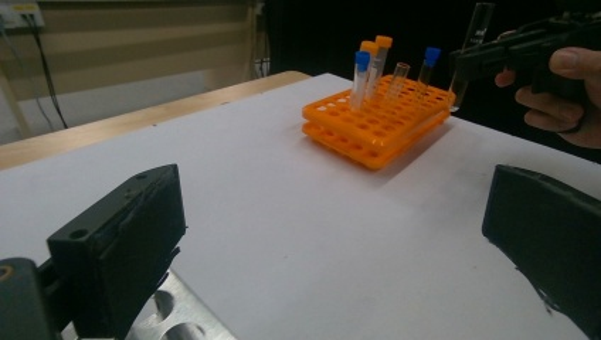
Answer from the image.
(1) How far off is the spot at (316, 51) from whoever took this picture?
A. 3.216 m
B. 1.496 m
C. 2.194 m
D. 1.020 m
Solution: B.
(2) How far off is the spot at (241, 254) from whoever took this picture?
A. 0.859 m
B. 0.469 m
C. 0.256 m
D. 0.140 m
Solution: C.
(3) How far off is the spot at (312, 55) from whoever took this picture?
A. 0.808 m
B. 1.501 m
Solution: B.
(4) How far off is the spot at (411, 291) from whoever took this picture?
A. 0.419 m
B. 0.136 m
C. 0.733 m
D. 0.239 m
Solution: D.
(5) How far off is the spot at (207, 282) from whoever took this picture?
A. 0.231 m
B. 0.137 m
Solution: A.
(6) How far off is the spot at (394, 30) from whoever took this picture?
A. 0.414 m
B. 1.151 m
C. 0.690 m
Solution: B.
